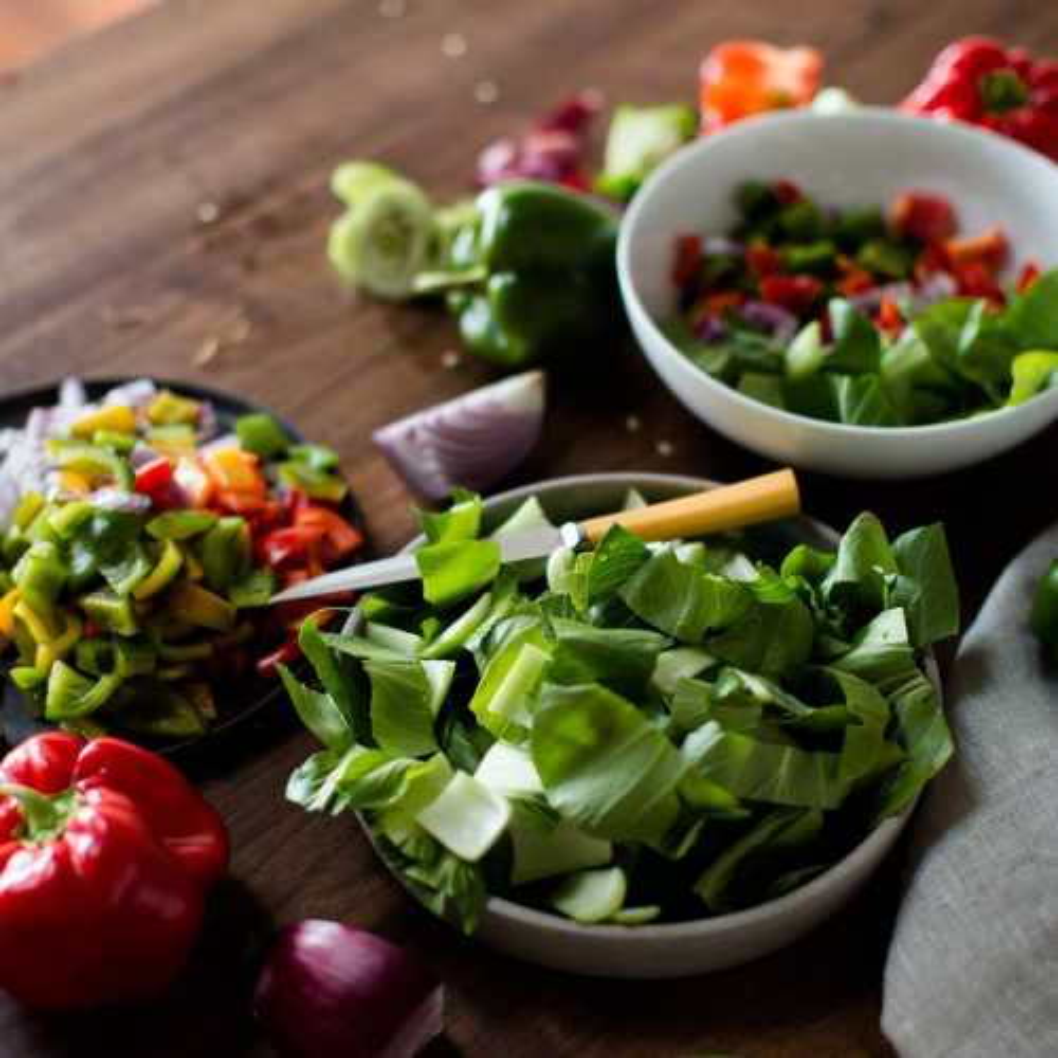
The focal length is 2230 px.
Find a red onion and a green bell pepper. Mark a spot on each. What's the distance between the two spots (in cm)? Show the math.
Red onion: at (466, 436), depth ≈ 99.0 cm
Green bell pepper: at (532, 274), depth ≈ 103.2 cm
Gap in the image plane ≈ 8.2 cm
Depth gap = 103.2 − 99.0 = 4.2 cm
Distance = √(gap in the image plane² + depth gap²) = √(8.2² + 4.2²) = 9.2 cm
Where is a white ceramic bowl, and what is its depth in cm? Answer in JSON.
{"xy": [695, 934], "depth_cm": 79.7}
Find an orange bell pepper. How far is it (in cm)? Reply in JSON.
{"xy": [754, 81], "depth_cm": 114.4}
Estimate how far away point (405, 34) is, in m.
1.24
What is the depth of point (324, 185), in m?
1.14
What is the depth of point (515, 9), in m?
1.26
